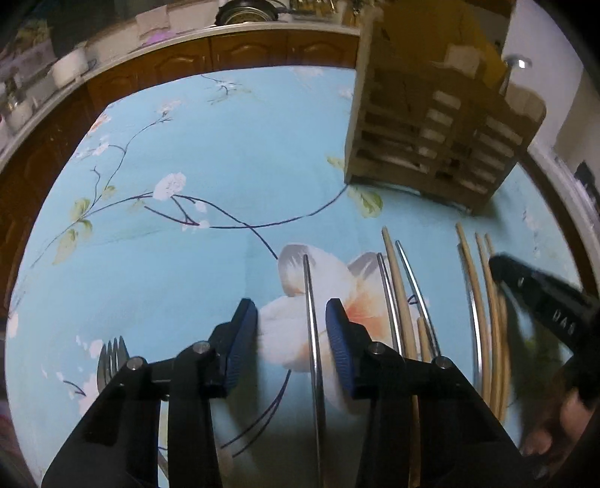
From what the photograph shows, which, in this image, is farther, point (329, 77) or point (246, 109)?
point (329, 77)

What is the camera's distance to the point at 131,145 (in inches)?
8.25

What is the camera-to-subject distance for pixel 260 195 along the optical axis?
0.166 m

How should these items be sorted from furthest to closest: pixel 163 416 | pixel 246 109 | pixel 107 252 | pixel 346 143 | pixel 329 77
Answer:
pixel 329 77
pixel 246 109
pixel 346 143
pixel 107 252
pixel 163 416

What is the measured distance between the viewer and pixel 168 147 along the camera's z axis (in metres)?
0.201

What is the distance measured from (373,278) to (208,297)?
0.328 ft

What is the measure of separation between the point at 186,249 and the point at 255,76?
32.6cm

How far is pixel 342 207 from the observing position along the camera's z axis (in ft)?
0.535

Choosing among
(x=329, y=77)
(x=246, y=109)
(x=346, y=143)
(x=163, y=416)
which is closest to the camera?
(x=163, y=416)

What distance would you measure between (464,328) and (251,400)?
143mm

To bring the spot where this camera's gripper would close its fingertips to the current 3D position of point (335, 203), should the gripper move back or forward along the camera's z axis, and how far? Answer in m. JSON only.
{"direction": "forward", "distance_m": 0.034}

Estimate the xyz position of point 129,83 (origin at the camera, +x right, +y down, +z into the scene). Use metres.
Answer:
(-0.790, -0.811, 0.722)

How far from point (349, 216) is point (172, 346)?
14.2cm

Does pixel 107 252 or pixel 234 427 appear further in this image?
pixel 107 252

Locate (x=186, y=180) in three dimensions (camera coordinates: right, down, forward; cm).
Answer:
(-8.4, -5.5, 17.4)

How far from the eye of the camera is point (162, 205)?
16.1 cm

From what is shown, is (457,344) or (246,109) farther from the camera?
(246,109)

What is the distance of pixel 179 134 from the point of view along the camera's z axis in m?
0.213

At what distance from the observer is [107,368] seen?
0.312 ft

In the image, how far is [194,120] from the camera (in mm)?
228

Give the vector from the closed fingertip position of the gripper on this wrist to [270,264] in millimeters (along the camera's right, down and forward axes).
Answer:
(-11, -24, 8)

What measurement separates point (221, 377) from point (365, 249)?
11.6 cm

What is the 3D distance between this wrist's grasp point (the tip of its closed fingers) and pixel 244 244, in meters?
0.048

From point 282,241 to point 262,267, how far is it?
0.021 meters

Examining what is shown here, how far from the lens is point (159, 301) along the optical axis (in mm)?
123

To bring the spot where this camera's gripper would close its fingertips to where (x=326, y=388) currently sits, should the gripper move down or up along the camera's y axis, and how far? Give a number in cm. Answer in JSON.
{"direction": "down", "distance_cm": 3.9}

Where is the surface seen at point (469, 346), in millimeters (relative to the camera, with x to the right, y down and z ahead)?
(123, 68, 109)
